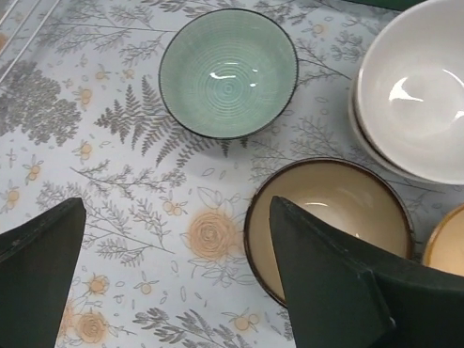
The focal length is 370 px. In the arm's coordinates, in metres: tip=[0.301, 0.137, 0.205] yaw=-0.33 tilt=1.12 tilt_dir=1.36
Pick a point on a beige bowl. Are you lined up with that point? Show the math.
Beige bowl: at (452, 252)
Where the gripper would land if lowered straight down: (229, 228)
Gap right in the image ≈ 0.162 m
Gap up in the image ≈ -0.020 m
Image right, in the arm's axes = (cos(yaw), sin(yaw)) = (cos(-0.33), sin(-0.33)) = (0.946, -0.324)
Image up, in the arm's axes = (-sin(yaw), cos(yaw)) = (0.324, 0.946)
Move = gap right × image right + gap up × image up = 0.162 × (0.946, -0.324) + (-0.020) × (0.324, 0.946) = (0.147, -0.071) m
Target = tip + move = (0.301, 0.137) + (0.147, -0.071) = (0.448, 0.066) m
Distance to move = √(0.147² + (-0.071)²) = 0.163 m
Lined up (within 0.02 m)? 0.163 ≥ 0.02, so no
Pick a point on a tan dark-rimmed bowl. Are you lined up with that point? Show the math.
Tan dark-rimmed bowl: at (339, 191)
Where the gripper would land if lowered straight down: (229, 228)
Gap right in the image ≈ 0.090 m
Gap up in the image ≈ 0.025 m
Image right, in the arm's axes = (cos(yaw), sin(yaw)) = (cos(-0.33), sin(-0.33)) = (0.946, -0.324)
Image up, in the arm's axes = (-sin(yaw), cos(yaw)) = (0.324, 0.946)
Move = gap right × image right + gap up × image up = 0.090 × (0.946, -0.324) + 0.025 × (0.324, 0.946) = (0.093, -0.006) m
Target = tip + move = (0.301, 0.137) + (0.093, -0.006) = (0.394, 0.131) m
Distance to move = √(0.093² + (-0.006)²) = 0.093 m
Lined up (within 0.02 m)? 0.093 ≥ 0.02, so no
